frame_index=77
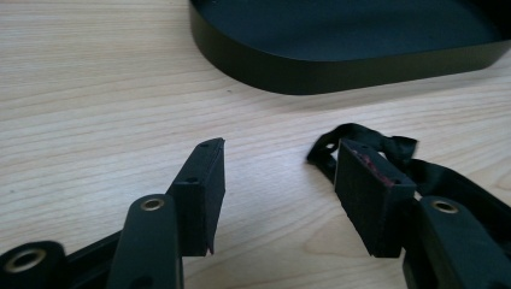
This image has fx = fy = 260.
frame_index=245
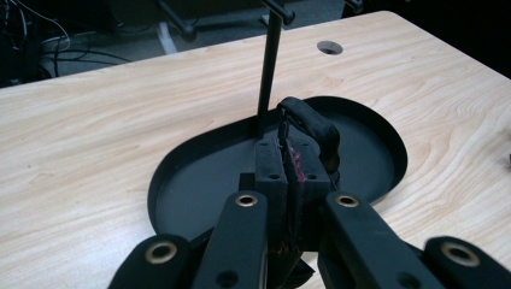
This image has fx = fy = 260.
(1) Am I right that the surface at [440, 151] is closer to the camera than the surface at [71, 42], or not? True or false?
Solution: true
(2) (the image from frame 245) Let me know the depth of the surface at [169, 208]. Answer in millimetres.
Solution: From the lens, the surface at [169, 208] is about 266 millimetres away.
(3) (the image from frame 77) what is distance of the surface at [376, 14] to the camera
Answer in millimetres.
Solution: From the lens, the surface at [376, 14] is about 240 millimetres away.
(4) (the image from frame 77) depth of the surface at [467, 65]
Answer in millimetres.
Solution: The surface at [467, 65] appears at a camera distance of 203 millimetres.
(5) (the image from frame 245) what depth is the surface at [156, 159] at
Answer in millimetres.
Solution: The depth at the surface at [156, 159] is 304 millimetres.
